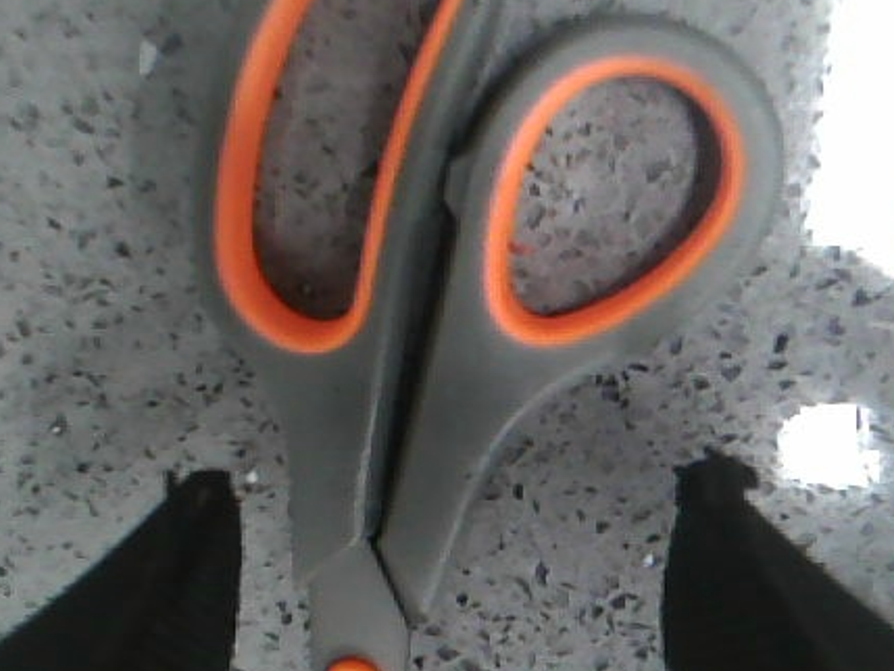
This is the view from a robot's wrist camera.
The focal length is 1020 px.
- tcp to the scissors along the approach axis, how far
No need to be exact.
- 4 cm
